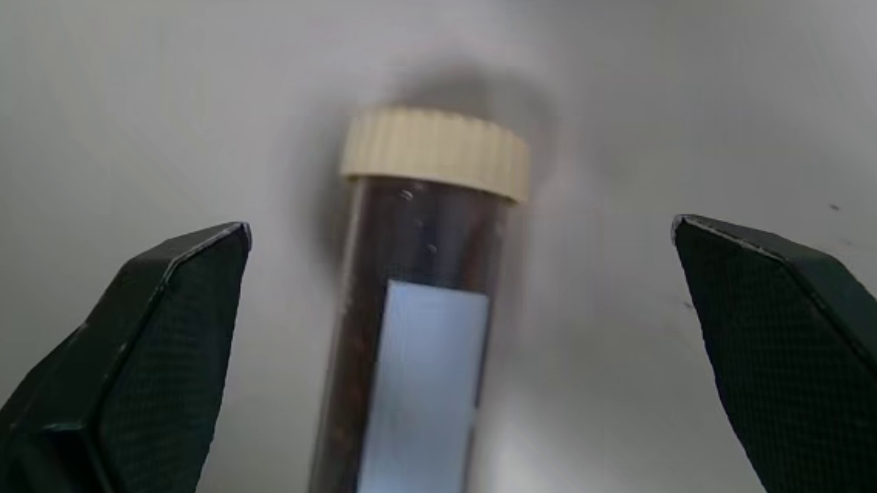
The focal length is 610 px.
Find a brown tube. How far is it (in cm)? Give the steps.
Position in the image: (407, 358)
Edge pixels: (337, 331), (482, 348)
Apparent size = √((482 − 337)² + (348 − 331)²) = 146 px
Actual size ≈ 2.5 cm
Distance = focal length × actual size / apparent size = 610 × 2.5 / 146 = 10.4 cm
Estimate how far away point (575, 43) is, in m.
0.126
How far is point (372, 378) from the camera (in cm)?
10.1
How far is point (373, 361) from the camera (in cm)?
10.2
